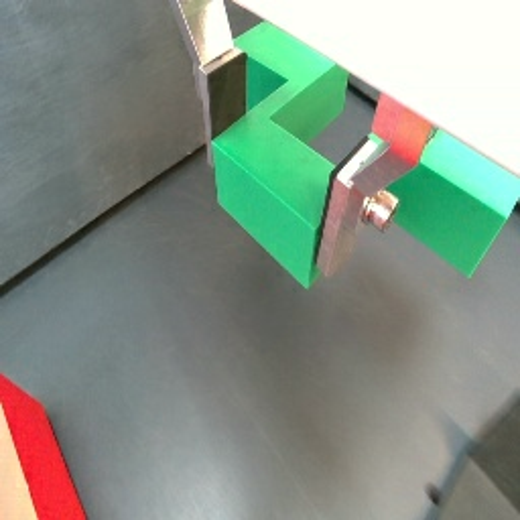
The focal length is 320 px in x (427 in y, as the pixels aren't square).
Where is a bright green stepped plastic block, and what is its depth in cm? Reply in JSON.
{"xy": [269, 177], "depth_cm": 14.1}
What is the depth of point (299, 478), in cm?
18.4
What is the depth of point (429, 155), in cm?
14.7
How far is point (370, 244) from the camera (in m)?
0.259
